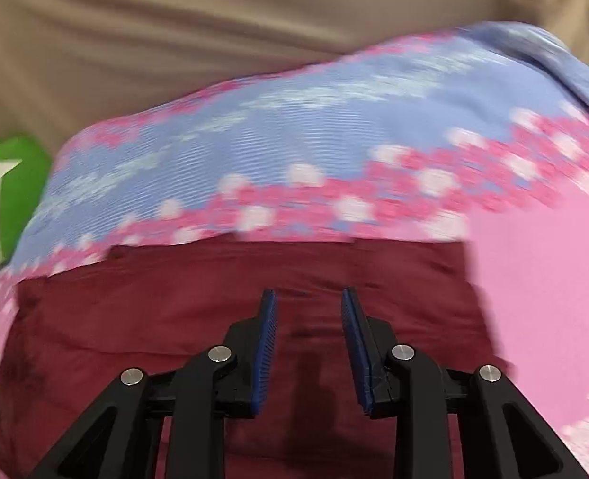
which of pixel [517, 292] and pixel [391, 362] does the camera see from farther away
(a) pixel [517, 292] (b) pixel [391, 362]

a

Along the camera's depth axis, how much farther is pixel [245, 34] than pixel [418, 107]?
(a) 7 centimetres (b) 10 centimetres (c) 4 centimetres

a

At what distance from the camera does pixel [178, 65] appear?
(a) 78 centimetres (b) 43 centimetres (c) 13 centimetres (d) 23 centimetres

b

does pixel [59, 209] sit closer to the lens than pixel [453, 39] does
(a) Yes (b) No

b

How far is pixel [517, 292] from pixel [245, 34]?
(a) 109 centimetres (b) 50 centimetres

b

